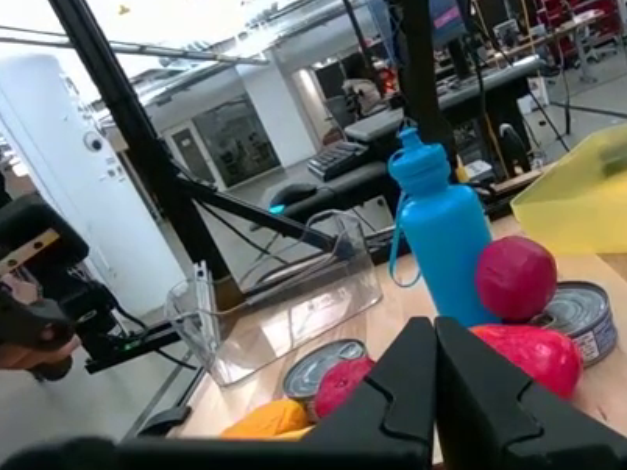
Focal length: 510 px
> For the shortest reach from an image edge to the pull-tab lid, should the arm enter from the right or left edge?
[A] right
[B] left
A
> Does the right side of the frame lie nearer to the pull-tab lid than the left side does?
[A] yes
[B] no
A
